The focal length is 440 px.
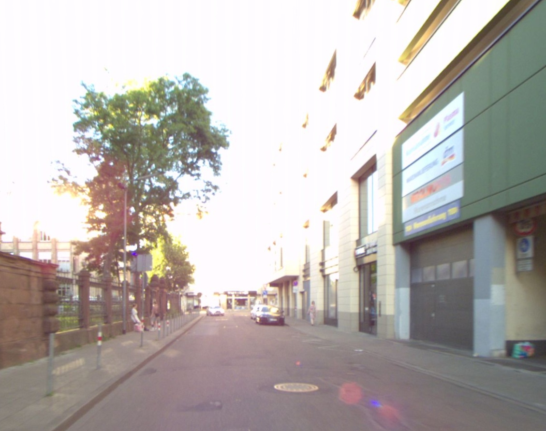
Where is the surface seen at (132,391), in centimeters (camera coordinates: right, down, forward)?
(-285, 351, 812)

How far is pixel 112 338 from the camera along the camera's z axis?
55.3 feet

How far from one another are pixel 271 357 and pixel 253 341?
5487mm

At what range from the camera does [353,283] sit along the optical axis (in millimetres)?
24166

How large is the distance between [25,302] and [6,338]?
4.21 ft

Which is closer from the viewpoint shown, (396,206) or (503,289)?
(503,289)

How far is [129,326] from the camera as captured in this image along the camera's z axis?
20.6 m

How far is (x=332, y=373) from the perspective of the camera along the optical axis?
1043cm

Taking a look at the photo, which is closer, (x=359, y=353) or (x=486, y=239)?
(x=486, y=239)

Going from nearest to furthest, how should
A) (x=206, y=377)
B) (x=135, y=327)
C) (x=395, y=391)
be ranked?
(x=395, y=391), (x=206, y=377), (x=135, y=327)

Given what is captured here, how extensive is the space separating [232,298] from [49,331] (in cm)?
6719

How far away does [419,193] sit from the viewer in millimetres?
17348

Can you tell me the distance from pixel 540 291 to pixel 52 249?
77.0 m

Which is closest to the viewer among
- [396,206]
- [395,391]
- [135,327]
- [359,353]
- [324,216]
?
[395,391]

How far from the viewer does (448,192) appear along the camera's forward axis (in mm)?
15187

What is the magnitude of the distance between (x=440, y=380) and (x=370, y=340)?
870 centimetres

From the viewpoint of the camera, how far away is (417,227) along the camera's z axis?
1719cm

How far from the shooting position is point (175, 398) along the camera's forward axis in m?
7.31

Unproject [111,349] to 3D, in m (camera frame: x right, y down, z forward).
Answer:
(-5.50, 4.46, 13.76)

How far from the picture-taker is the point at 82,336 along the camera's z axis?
13.5 meters

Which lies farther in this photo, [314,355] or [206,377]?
[314,355]

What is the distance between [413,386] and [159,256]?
40.5m

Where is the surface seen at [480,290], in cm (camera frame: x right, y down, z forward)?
(572, 220, 1306)
